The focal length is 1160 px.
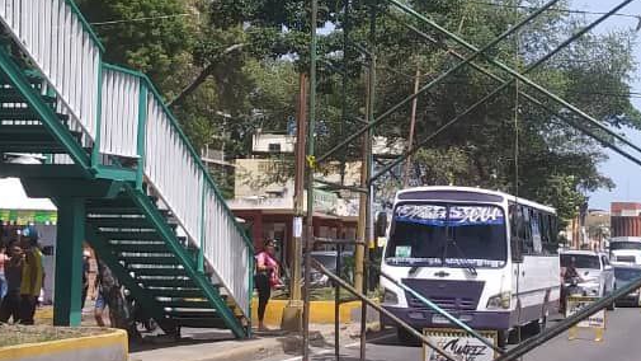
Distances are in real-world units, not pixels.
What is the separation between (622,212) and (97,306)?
5572cm

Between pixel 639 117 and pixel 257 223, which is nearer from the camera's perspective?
pixel 639 117

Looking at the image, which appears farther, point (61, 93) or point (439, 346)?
point (61, 93)

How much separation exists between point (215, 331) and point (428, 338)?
16.0 meters

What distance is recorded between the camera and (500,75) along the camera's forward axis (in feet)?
30.7

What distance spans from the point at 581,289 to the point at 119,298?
1901cm

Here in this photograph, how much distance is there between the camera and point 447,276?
2182cm

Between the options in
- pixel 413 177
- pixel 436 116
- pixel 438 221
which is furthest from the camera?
pixel 413 177

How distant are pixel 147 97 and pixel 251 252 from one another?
4390 mm

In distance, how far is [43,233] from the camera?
108 feet

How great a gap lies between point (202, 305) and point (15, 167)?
490 centimetres

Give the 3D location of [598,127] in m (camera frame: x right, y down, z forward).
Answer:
(1.76, -0.33, 7.24)

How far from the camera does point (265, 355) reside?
19.7 metres

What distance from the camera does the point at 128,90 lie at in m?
16.7

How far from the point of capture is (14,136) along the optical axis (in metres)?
15.6

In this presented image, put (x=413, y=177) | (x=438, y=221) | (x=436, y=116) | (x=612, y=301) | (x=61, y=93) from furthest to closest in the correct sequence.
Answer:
(x=413, y=177) > (x=436, y=116) > (x=438, y=221) > (x=61, y=93) > (x=612, y=301)

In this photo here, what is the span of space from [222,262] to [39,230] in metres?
14.9

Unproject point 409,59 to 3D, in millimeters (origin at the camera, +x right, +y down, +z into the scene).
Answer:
(2899, -3953, 37654)

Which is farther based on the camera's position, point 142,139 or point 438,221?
point 438,221

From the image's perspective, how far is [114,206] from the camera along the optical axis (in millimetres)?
17057

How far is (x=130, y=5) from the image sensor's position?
112 ft

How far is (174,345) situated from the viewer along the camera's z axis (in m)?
20.1

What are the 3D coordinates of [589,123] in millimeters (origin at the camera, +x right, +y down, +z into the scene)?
(1744, -366, 7422)
